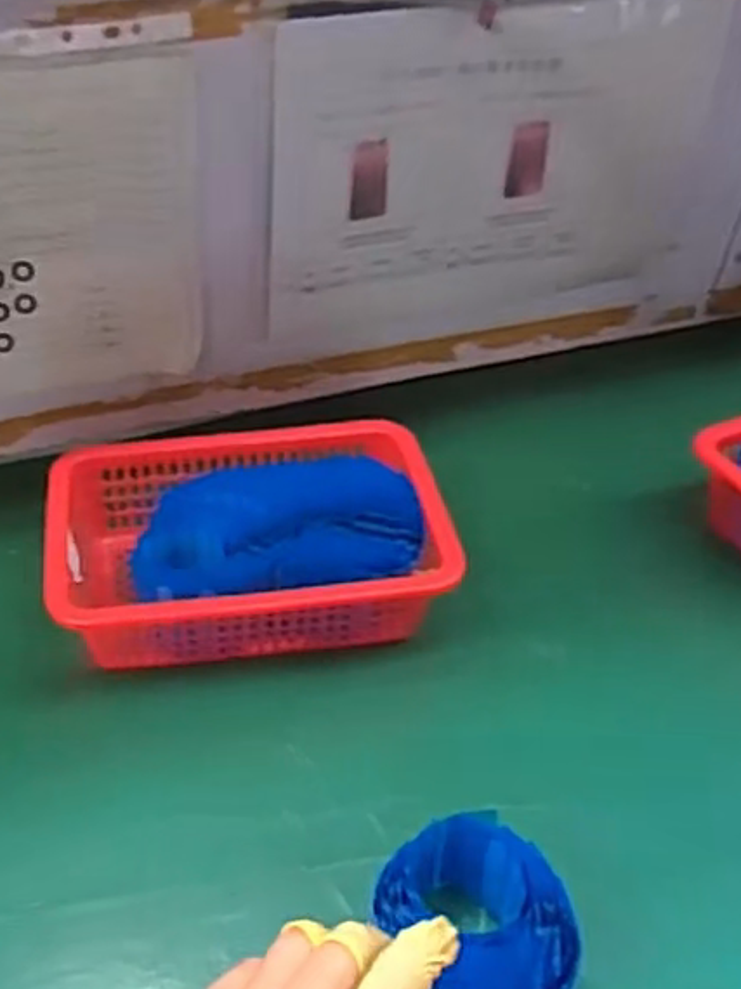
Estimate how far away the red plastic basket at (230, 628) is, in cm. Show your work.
Opposite edges: (42, 568), (456, 529)
Actual size: about 24.9 cm
Size in pixels = sqrt((456 - 42)^2 + (568 - 529)^2) = 416 px
Focal length: about 1040 px
Depth = focal length * actual size / size in pixels = 1040 * 24.9 / 416 = 62.2 cm
